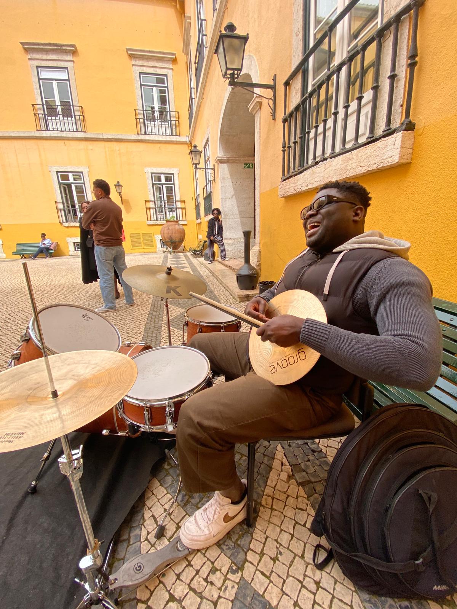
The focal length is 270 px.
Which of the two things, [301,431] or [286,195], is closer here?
[301,431]

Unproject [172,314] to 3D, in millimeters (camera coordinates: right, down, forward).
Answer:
(-939, 169, 4441)

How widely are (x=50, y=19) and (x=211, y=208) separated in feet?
42.3

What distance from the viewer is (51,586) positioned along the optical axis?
3.76 ft

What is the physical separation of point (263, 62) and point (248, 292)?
3.46 meters

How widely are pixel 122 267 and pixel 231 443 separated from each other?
3.93 meters

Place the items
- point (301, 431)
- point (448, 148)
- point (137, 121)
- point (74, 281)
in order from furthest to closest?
point (137, 121)
point (74, 281)
point (448, 148)
point (301, 431)

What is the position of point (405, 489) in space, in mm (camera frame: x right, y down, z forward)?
(644, 671, 965)

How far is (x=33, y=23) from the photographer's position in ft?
41.0

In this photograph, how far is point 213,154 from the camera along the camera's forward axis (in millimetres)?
8688

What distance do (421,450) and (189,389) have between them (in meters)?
0.99

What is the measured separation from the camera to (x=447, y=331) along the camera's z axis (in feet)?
4.60

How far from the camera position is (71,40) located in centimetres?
1281

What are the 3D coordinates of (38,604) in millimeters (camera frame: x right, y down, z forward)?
(-778, 1229, 1089)

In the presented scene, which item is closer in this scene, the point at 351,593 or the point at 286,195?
the point at 351,593

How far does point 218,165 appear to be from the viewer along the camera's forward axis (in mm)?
7758

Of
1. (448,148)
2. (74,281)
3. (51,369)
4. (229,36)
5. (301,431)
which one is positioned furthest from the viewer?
(74,281)

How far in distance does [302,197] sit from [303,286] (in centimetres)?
221

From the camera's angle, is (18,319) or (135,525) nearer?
(135,525)

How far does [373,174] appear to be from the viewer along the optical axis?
2.06 metres

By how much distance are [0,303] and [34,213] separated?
10942 mm

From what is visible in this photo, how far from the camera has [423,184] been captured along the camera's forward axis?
5.55ft

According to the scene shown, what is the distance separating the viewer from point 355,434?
1.07 m
